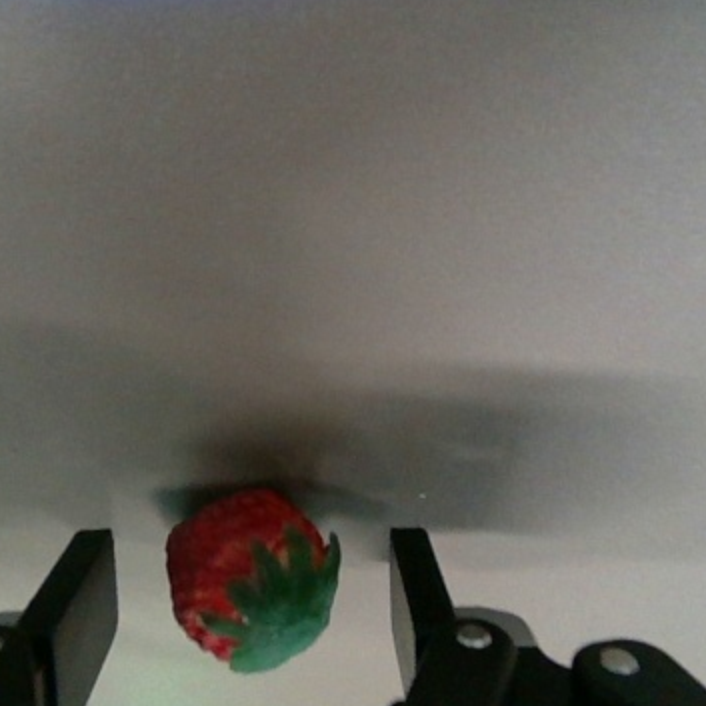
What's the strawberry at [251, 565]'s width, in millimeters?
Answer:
Approximately 33mm.
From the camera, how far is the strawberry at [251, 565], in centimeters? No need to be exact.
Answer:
14cm or so.
